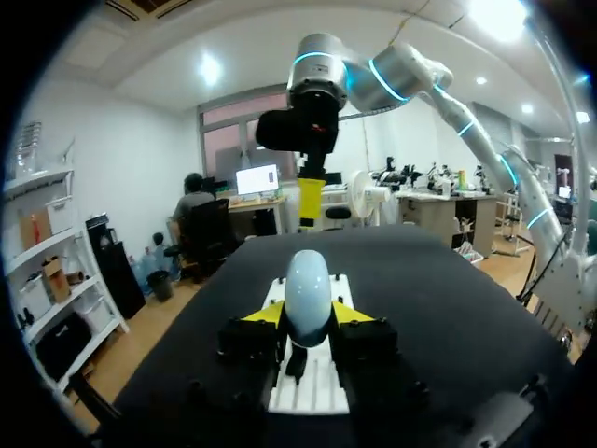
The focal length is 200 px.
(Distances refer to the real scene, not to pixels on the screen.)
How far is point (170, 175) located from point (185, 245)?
1307 mm

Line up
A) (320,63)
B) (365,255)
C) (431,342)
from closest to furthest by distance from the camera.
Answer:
1. (431,342)
2. (320,63)
3. (365,255)

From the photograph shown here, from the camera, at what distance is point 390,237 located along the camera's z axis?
0.617m

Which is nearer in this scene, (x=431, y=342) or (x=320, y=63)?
(x=431, y=342)

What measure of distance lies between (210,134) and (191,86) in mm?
1145

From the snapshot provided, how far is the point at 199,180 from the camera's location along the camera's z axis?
5.854 ft

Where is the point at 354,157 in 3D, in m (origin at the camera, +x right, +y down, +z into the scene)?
(0.683, -1.036, 2.686)

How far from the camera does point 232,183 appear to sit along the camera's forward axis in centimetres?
298.4

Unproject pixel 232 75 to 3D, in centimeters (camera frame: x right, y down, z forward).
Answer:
(-96.5, -198.2, 183.2)

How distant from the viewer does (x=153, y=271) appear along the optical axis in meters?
1.680

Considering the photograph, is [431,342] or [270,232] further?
[270,232]

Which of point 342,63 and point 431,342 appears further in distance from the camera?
point 342,63

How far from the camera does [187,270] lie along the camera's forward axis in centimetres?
202.7

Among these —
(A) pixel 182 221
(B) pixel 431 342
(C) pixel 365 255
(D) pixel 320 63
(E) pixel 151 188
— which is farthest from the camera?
(E) pixel 151 188

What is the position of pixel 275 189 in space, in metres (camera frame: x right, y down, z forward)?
(-0.411, -0.509, 2.503)

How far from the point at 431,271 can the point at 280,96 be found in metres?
3.211

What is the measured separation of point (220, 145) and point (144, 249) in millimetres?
2092

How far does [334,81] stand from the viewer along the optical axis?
224 mm

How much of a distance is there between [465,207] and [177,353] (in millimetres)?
2176

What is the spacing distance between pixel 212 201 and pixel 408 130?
280.0cm

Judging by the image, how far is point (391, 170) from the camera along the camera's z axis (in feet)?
6.025

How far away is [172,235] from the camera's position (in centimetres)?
225.8

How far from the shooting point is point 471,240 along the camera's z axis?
54.85 inches
